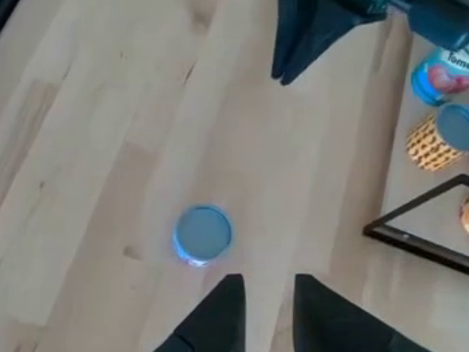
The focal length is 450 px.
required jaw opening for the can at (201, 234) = 7 centimetres
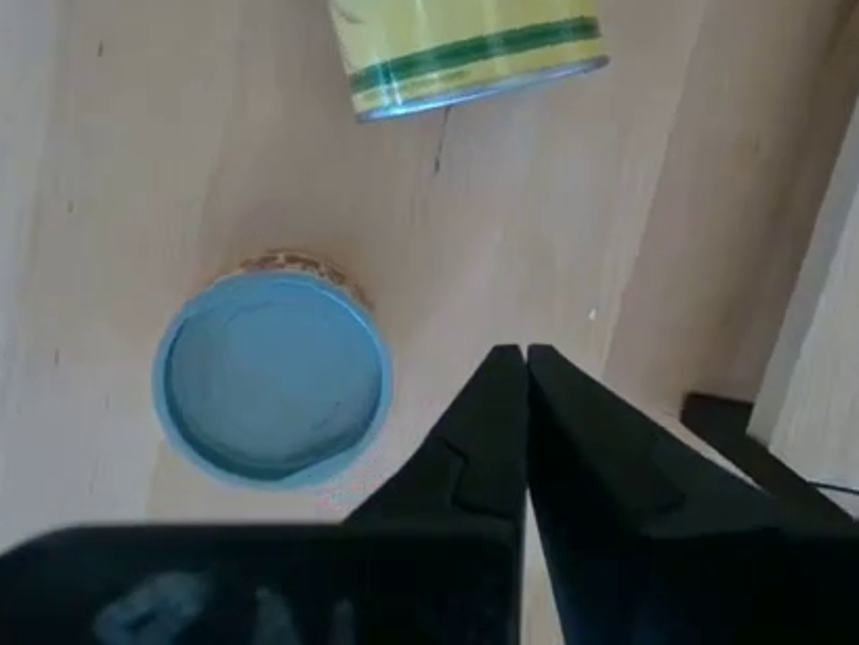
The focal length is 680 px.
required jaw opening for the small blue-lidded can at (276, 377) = 6 centimetres
